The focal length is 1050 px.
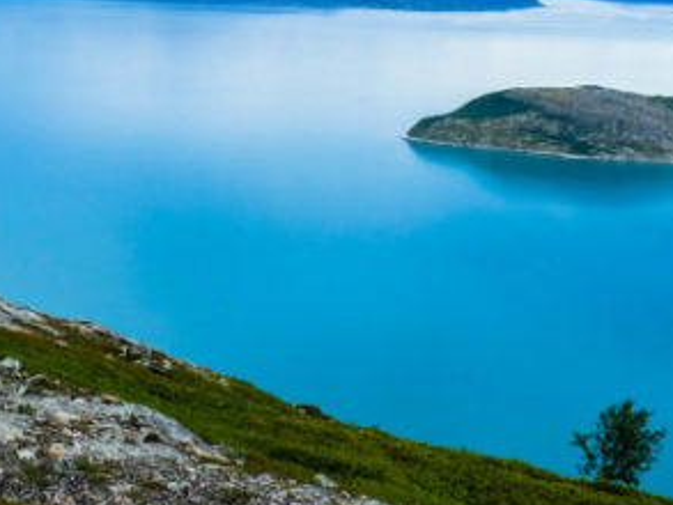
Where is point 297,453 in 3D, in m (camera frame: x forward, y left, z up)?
(43.10, 1.78, -7.92)

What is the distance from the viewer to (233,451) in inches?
1563

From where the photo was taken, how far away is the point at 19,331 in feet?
164

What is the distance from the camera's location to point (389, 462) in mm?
47343

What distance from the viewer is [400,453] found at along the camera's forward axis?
52.1 metres

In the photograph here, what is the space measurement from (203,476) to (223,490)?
117 centimetres

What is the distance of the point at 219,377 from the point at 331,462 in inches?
939

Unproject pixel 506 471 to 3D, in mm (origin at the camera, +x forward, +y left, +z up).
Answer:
(54505, -7800, -10480)

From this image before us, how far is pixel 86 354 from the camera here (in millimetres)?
51861

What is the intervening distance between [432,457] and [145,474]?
22248 mm

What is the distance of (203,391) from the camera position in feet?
178

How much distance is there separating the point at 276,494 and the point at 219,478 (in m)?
1.90

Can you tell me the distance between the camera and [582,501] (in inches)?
1926

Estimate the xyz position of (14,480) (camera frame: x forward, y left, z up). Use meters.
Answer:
(30.21, 9.40, -6.67)

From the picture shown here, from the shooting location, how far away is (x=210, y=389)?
2219 inches

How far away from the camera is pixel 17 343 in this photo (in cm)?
4566
